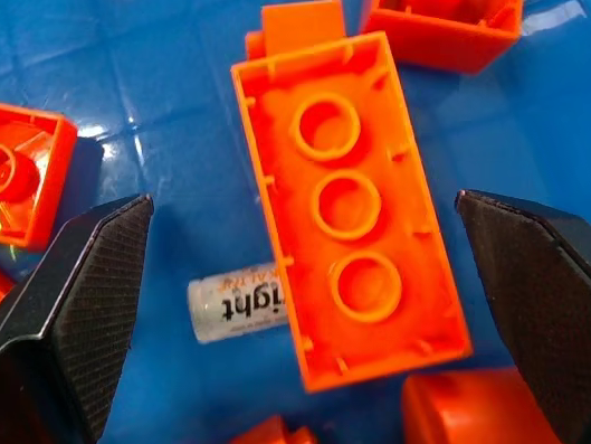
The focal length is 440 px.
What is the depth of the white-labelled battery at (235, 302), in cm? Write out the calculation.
Actual size ≈ 1.5 cm
Endpoints: (229, 273), (243, 333)
Size in the image = sqrt((243 - 229)^2 + (333 - 273)^2) = 62 px
Depth = focal length * actual size / size in the image = 440 * 1.5 / 62 = 10.6 cm
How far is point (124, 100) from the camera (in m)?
0.12
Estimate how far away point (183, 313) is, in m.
0.11
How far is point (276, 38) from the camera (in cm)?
10.8
